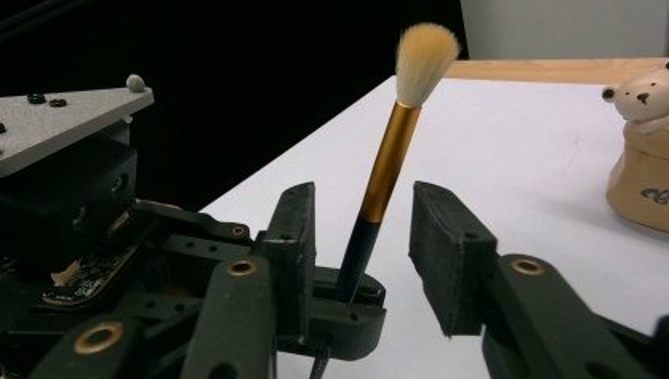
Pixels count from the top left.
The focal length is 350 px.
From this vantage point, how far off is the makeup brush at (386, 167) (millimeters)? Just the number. 93
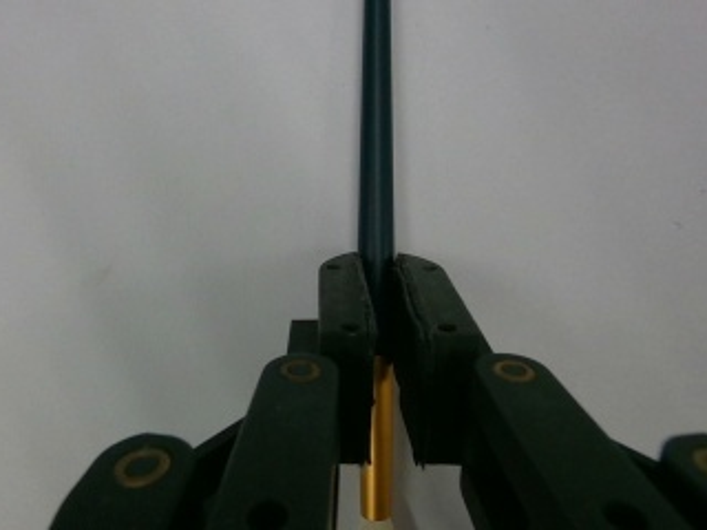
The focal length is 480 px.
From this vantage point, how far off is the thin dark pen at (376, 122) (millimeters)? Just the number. 109
